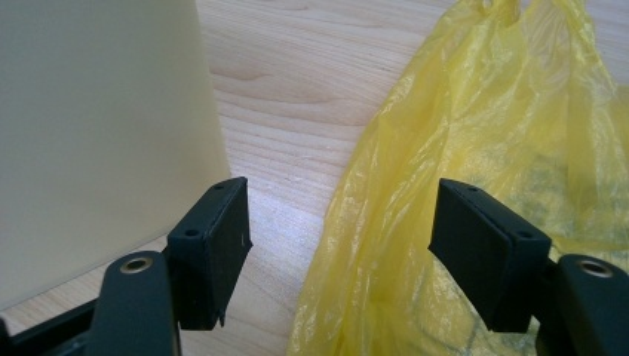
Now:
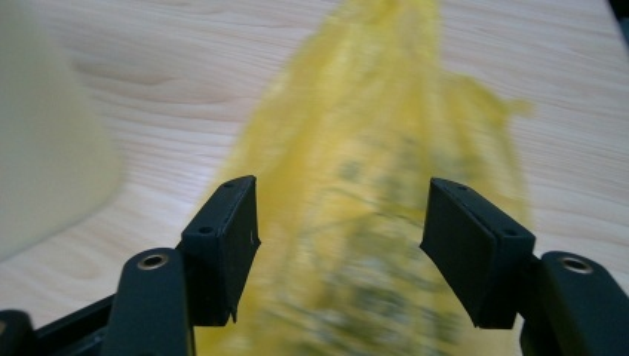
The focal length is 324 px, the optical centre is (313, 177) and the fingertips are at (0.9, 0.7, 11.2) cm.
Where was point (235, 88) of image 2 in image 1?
[333, 88]
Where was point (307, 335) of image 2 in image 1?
out of view
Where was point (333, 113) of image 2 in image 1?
[457, 121]
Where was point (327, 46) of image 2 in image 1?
[442, 48]
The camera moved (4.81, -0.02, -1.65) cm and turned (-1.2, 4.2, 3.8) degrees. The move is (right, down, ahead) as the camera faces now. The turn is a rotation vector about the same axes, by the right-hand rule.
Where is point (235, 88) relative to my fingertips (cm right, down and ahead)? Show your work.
Match in image 1: (333, 88)
Lens distortion: small
With the camera's turn undone = (333, 88) rotated by (1.2, -4.2, -3.8) degrees = (303, 80)
Shift in x = 303 − 235 = 68 px
Pixels from centre = 303 − 313 = -10 px
Depth = (focal length × move right − pixels from centre × move ahead) / shift = (324 × 4.81 − (-10) × (-1.65)) / 68 = (1558.44 − 16.5) / 68 = 1541.94 / 68 = 22.7 cm
Right of the camera = (x − centre x) × depth / focal length = (235 − 313) × 22.7 / 324 = -5.5 cm
Down from the camera = (y − centre y) × depth / focal length = (88 − 177) × 22.7 / 324 = -6.2 cm
From the fingertips = (right, down, depth) − fingertips = (-5.5, -6.2, 22.7) − (0.9, 0.7, 11.2) = (-6.4, -6.9, 11.5) cm
Would closing now pinch that exact spot? no
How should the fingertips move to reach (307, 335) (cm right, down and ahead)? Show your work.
Match in image 1: out of view, so can't triangulate
Depth ≈ 13.1 cm
Right of the camera = (x − centre x) × depth / focal length = (307 − 313) × 13.1 / 324 = -0.2 cm
Down from the camera = (y − centre y) × depth / focal length = (335 − 177) × 13.1 / 324 = 6.4 cm
From the fingertips = (right, down, depth) − fingertips = (-0.2, 6.4, 13.1) − (0.9, 0.7, 11.2) = (-1.1, 5.7, 1.9) cm
Would closing now pinch that exact spot? no
